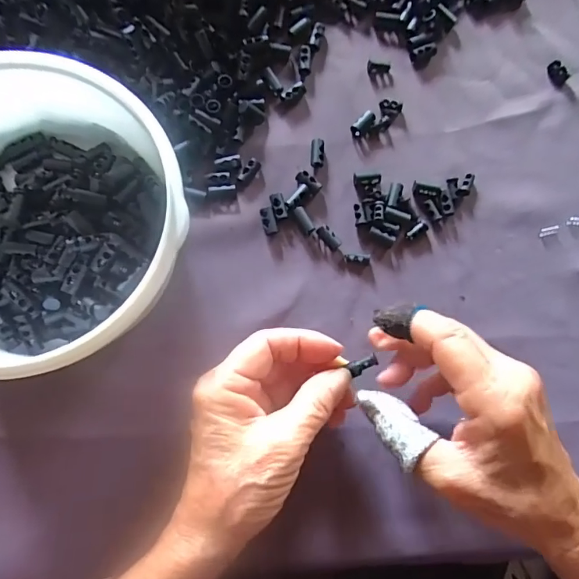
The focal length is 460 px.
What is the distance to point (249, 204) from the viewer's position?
0.31 metres

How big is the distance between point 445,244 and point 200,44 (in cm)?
21.5

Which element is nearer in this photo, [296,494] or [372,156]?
[296,494]

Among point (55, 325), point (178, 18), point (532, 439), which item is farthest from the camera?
point (178, 18)

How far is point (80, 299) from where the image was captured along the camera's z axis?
0.27 meters

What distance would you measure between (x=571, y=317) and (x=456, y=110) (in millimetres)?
169

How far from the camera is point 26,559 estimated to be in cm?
27.3

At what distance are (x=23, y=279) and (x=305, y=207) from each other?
7.10 inches

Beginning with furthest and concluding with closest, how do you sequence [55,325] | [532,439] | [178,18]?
[178,18], [55,325], [532,439]

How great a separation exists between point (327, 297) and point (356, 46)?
0.619 feet

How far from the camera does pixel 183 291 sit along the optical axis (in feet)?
0.98

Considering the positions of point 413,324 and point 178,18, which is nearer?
point 413,324

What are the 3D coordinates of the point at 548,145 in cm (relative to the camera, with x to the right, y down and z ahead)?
(19.0, -10.6, 34.0)

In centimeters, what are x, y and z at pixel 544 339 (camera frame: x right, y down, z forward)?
(17.6, 3.5, 32.0)

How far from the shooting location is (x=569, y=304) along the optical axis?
1.072 ft

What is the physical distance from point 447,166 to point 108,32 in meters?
0.24

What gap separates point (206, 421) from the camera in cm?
23.3

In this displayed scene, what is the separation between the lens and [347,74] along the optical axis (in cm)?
33.6

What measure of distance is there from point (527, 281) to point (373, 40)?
0.21 m

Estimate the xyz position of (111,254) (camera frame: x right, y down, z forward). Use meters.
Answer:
(-0.101, -0.020, 0.263)

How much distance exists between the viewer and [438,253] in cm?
32.3

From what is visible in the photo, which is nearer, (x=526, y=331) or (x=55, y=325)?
(x=55, y=325)

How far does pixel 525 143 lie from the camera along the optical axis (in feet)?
1.11
